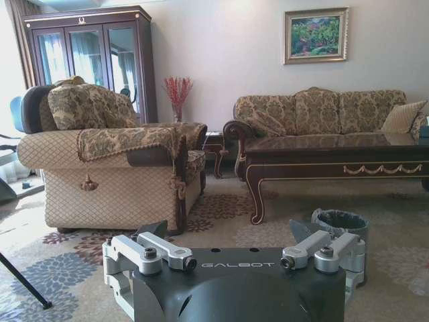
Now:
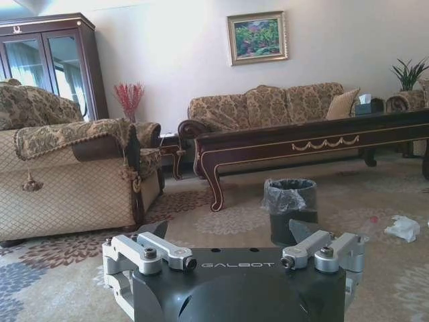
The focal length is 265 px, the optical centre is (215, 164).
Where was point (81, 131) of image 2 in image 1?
[136, 139]
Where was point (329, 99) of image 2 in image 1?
[388, 109]
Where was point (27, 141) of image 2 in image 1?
[88, 145]
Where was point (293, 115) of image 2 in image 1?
[345, 122]
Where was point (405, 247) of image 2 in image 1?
out of view
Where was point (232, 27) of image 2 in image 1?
[289, 24]
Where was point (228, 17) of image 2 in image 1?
[286, 13]
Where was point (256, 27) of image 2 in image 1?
[315, 25]
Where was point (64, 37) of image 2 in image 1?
[122, 29]
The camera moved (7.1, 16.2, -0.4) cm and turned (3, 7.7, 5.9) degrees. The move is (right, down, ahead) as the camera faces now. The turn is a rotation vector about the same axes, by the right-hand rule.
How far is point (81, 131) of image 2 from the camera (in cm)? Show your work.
Match in image 1: (136, 139)
Lens distortion: small
Without the rotation = (136, 139) rotated by (-3, -7.7, -5.9) degrees = (94, 163)
Shift in y = 163 - 131 = 32 px
Pixels from centre = 163 - 164 = -1 px
Depth = (focal length × move down - pixels from centre × move ahead) / shift = (265 × 16.2 - (-1) × (-0.4)) / 32 = (4293 - 0.4) / 32 = 4292.6 / 32 = 134.1 cm
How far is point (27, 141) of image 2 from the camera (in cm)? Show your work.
Match in image 1: (88, 145)
Lens distortion: small
Without the rotation = (88, 145) rotated by (-3, -7.7, -5.9) degrees = (40, 174)
Shift in y = 174 - 141 = 33 px
Pixels from centre = 174 - 164 = 10 px
Depth = (focal length × move down - pixels from centre × move ahead) / shift = (265 × 16.2 - 10 × (-0.4)) / 33 = (4293 - (-4)) / 33 = 4297 / 33 = 130.2 cm
